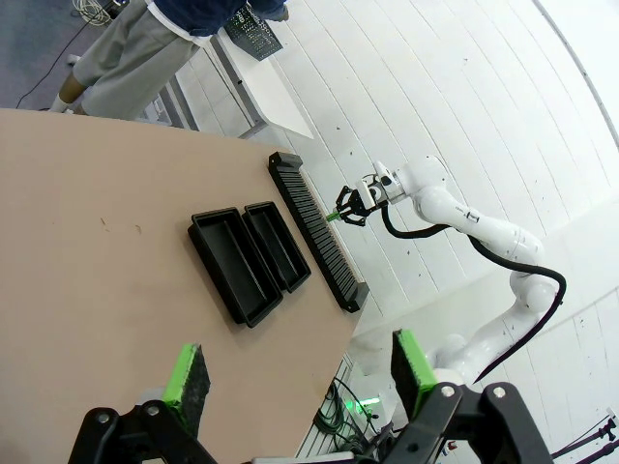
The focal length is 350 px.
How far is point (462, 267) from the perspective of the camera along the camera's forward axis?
1.88m

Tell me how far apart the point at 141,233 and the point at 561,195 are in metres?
2.04

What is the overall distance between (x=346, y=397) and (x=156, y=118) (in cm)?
182.5

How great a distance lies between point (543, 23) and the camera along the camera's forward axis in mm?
1463

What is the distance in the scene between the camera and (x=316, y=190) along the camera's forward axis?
210.7 cm

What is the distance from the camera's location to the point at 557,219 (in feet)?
5.36

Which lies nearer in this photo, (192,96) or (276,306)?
(276,306)

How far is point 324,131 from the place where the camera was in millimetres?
2034

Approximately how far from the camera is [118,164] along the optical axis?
0.44 m

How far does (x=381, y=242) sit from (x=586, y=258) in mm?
1276

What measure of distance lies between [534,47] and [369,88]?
105.2 cm

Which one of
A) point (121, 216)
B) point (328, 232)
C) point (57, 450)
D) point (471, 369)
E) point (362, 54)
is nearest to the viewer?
point (57, 450)

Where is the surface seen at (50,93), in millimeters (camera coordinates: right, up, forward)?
(-1338, 745, 1357)

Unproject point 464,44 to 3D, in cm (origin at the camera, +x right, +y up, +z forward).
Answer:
(89.8, 110.3, 166.6)

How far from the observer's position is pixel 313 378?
63.3 cm

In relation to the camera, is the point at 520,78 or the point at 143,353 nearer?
the point at 143,353

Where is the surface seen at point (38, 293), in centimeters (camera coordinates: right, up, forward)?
(-25.8, -5.4, 26.1)

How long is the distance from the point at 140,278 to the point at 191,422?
13.20 inches

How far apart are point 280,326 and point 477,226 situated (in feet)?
1.77

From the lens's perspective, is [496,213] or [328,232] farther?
[496,213]

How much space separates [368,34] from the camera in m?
1.84

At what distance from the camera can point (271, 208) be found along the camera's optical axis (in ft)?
2.51

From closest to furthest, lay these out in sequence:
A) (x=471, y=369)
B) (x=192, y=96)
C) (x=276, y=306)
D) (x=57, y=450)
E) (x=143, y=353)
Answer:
(x=57, y=450) → (x=143, y=353) → (x=276, y=306) → (x=471, y=369) → (x=192, y=96)
